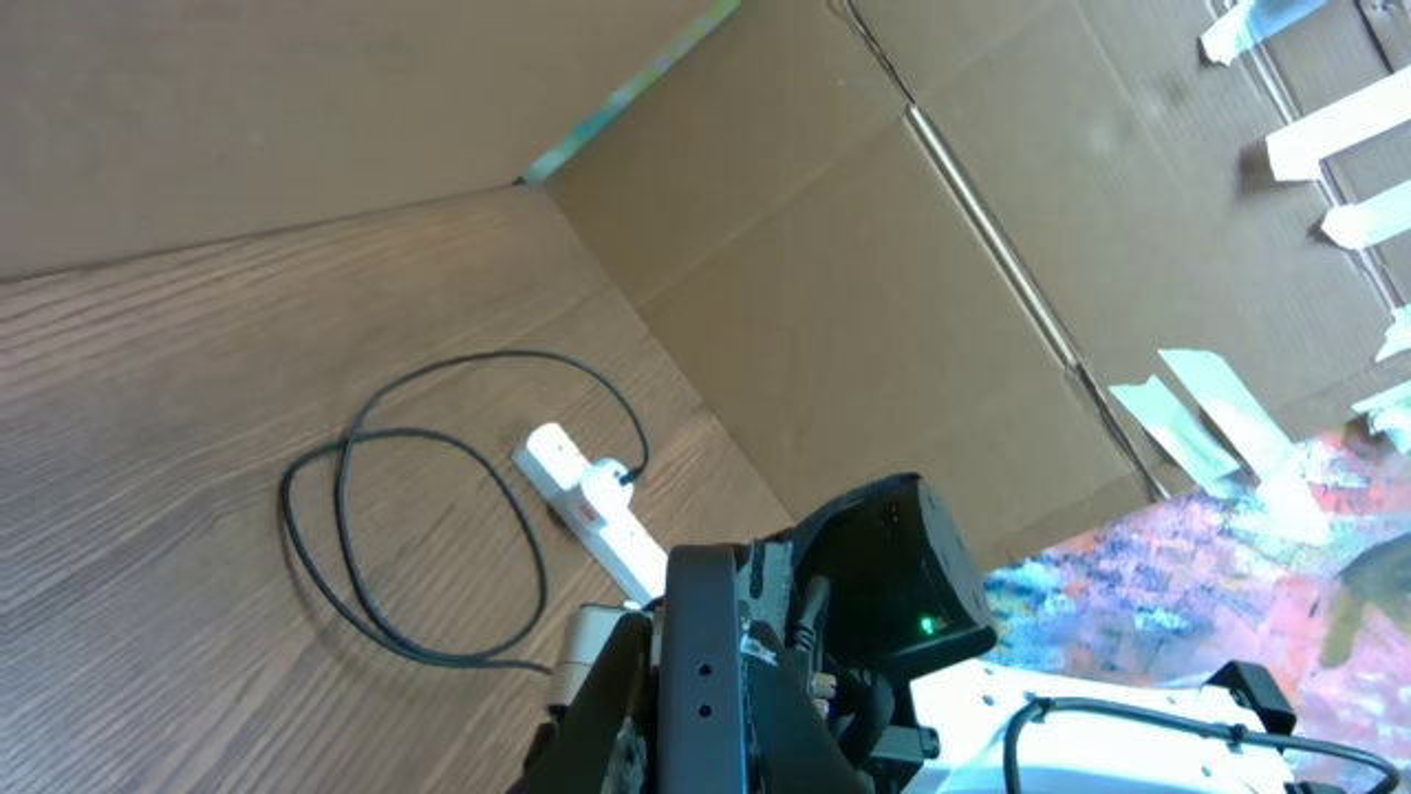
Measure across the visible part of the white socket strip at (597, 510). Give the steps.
Real size ~ 7.2 cm
Opposite edges: (572, 532), (631, 483)
Size in the image = sqrt((631 - 572)**2 + (532 - 483)**2) = 77 px
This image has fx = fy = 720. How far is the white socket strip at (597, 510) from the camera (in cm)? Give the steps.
Distance = focal length * real size / size in the image = 720 * 7.2 / 77 = 67.3 cm
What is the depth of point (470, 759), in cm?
47.3
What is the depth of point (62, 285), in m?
0.424
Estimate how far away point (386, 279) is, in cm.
65.0
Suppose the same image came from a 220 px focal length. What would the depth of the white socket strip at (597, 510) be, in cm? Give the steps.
Distance = focal length * real size / size in the image = 220 * 7.2 / 77 = 20.6 cm
